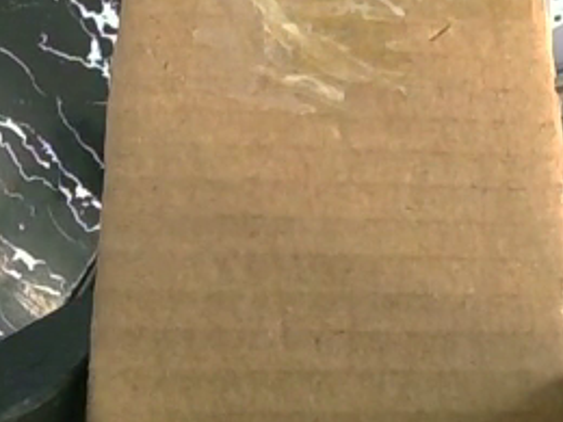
What's the front-to-back distance from the point at [263, 44] to the point at [31, 104], relative to the camera, in centimetres? Answer in a sentence. That's about 48.8 centimetres.
What's the front-to-back distance from the point at [282, 44] to the point at [1, 27], relative to the camera, in centimetres? Answer in a sentence. That's about 48.3 centimetres.
Range to the point at [3, 390], in centimetres? Tell me briefly. Maybe 8.0 centimetres.
Taking depth into account, what's the distance between the point at [449, 133] and the point at [263, 44], in centimetres? Tell me briefly. Straight line: 2.3 centimetres.
Can you tell how far the point at [414, 236] is from the camera, in centimetres? Tell me briefly. Close to 8.9 centimetres.
Please report the distance between the lens and the point at [449, 133]. [centimetres] Answer in a sentence. I'd estimate 9.2 centimetres.
